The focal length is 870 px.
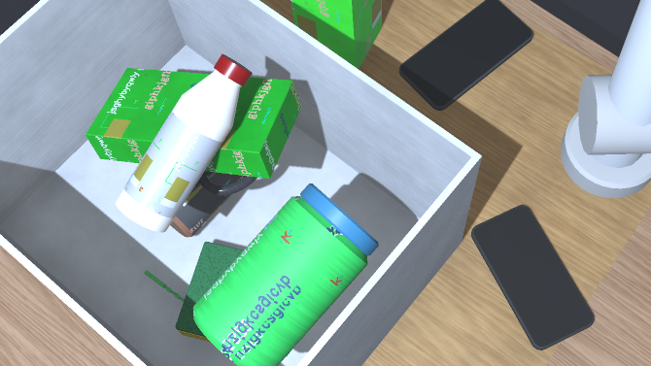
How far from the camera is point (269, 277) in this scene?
0.707m

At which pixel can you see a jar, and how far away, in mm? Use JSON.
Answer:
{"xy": [284, 282], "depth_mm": 705}

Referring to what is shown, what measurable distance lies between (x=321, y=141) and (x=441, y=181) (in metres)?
0.196

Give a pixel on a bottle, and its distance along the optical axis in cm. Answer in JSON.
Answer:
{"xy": [184, 148], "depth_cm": 72.2}

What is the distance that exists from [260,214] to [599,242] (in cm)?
35.6

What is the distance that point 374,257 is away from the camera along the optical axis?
0.907 meters

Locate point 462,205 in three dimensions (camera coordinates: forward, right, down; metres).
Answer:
(0.774, 0.121, 0.020)

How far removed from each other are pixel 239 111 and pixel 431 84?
283 millimetres

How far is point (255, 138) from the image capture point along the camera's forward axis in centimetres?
75.1

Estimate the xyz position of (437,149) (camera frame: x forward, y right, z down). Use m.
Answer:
(0.744, 0.096, -0.029)

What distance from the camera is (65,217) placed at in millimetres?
947

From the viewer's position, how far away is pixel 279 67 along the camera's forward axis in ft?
2.826

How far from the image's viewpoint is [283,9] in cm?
103.7

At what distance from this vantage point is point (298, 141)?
3.166 feet

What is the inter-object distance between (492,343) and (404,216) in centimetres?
15.8

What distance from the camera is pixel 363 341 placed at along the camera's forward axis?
31.09 inches
